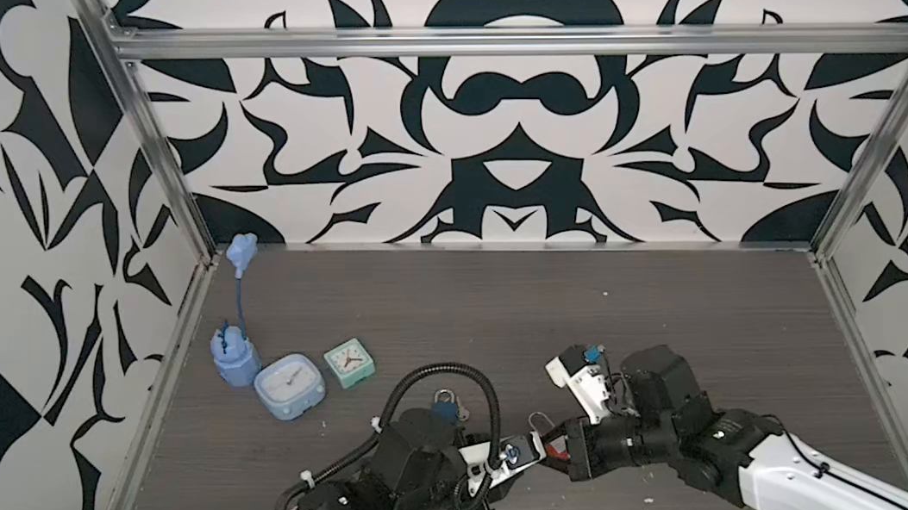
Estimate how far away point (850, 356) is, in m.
1.13
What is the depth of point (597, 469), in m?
0.71
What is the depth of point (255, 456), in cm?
96.7
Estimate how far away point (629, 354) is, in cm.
69.0
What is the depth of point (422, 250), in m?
1.27
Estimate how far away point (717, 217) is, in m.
1.25
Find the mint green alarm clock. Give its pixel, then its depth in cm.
(350, 359), 104.9 cm
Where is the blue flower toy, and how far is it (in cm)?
(236, 362), 99.9 cm
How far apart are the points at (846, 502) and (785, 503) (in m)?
0.05
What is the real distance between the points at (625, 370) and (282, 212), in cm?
80.8
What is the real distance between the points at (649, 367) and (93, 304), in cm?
79.5
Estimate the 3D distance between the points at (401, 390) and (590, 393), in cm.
24.9
